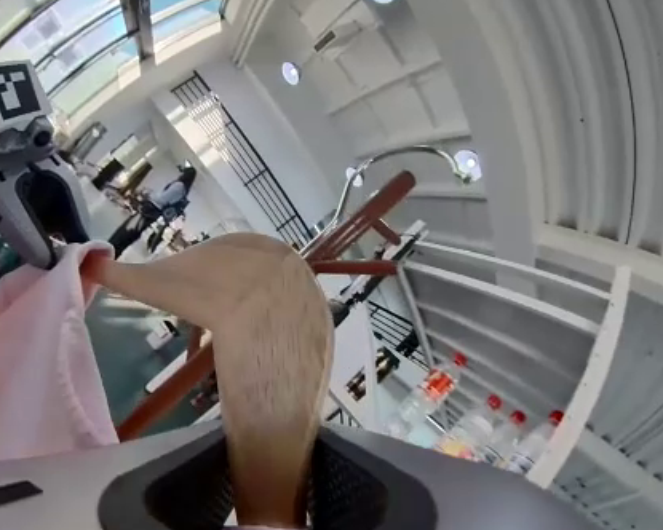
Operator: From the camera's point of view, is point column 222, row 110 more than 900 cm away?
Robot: No
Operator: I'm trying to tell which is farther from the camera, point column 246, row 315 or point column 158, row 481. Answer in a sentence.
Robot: Of point column 246, row 315 and point column 158, row 481, the camera is farther from point column 246, row 315.
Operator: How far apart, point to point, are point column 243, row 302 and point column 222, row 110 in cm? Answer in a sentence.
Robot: A straight line from point column 243, row 302 to point column 222, row 110 would be 637 cm long.
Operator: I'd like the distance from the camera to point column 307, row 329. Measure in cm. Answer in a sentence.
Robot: The range from the camera to point column 307, row 329 is 8 cm.
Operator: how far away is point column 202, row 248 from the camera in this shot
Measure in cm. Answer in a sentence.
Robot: In this image, the depth of point column 202, row 248 is roughly 10 cm.
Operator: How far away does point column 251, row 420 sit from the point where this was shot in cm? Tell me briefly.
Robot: Point column 251, row 420 sits 7 cm from the camera.
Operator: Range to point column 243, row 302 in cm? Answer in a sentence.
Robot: Point column 243, row 302 lies at roughly 9 cm from the camera.
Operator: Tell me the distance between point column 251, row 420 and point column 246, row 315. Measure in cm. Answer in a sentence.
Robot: Measured point to point, point column 251, row 420 and point column 246, row 315 are 4 cm apart.
